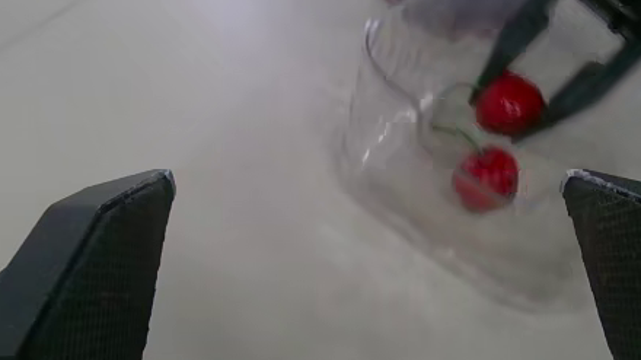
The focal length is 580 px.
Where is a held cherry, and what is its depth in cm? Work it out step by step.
Position in the image: (509, 102)
Opposite edges: (487, 129), (532, 84)
Span in pixels = sqrt((532 - 487)^2 + (129 - 84)^2) = 64 px
Real span ≈ 3.1 cm
Depth = focal length * real span / span in pixels = 580 * 3.1 / 64 = 28.1 cm
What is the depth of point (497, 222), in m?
0.28
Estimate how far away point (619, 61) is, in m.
0.24
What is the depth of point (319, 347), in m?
0.22
